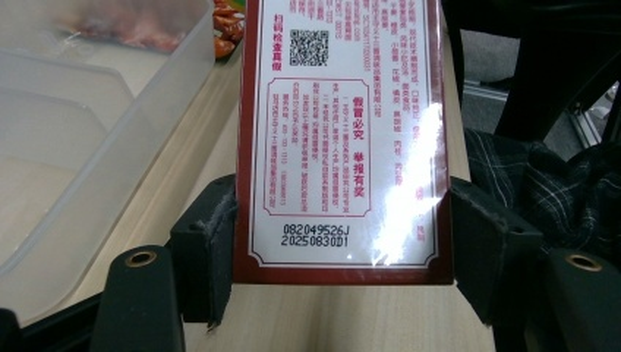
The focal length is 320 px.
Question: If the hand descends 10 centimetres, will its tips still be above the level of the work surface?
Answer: No.

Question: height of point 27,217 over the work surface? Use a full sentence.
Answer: Measured up from the work surface, point 27,217 is at 0.0 centimetres.

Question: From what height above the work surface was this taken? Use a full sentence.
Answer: The camera is 16.6 centimetres above the work surface.

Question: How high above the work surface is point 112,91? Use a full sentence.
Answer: Relative to the work surface, the height of point 112,91 is 5.3 centimetres.

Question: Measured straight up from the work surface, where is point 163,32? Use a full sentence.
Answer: Relative to the work surface, the height of point 163,32 is 1.8 centimetres.

